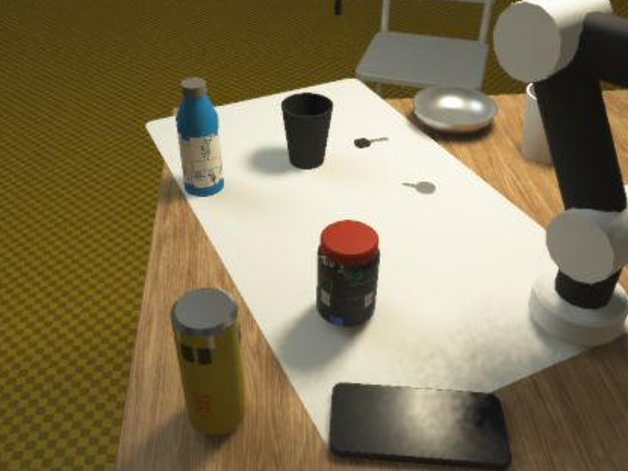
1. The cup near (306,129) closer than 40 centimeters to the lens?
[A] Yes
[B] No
[B]
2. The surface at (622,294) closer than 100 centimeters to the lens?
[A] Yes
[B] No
[A]
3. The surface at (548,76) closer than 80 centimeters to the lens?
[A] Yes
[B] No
[A]
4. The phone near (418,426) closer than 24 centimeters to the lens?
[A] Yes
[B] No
[B]
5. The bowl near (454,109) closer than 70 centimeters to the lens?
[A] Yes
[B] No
[B]
